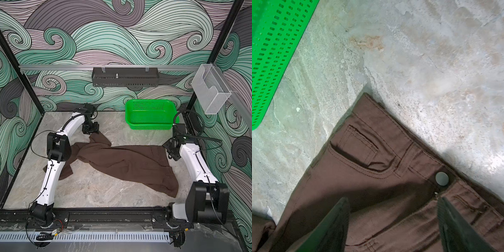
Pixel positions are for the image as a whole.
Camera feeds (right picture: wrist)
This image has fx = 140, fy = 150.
**Question:** How distant is the waistband at (388, 122) from the gripper fingertips? In cm, please.
**Answer:** 12.4 centimeters

**Question:** How far does the TCP still need to travel forward to reach the level of the metal button at (442, 178)? In cm, please.
**Answer:** 7.6 centimeters

**Question:** Does the metal button at (442, 178) appear on the left or right relative to the tool tip?
**Answer:** Right

